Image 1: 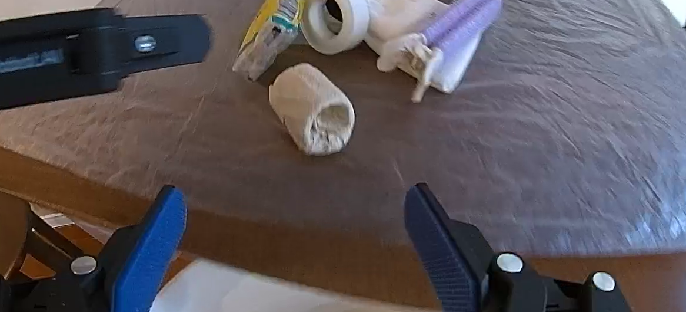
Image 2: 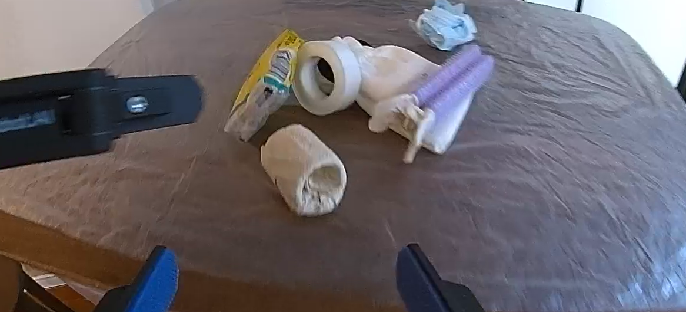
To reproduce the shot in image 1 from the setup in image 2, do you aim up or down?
Down.
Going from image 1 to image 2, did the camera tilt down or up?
Up.
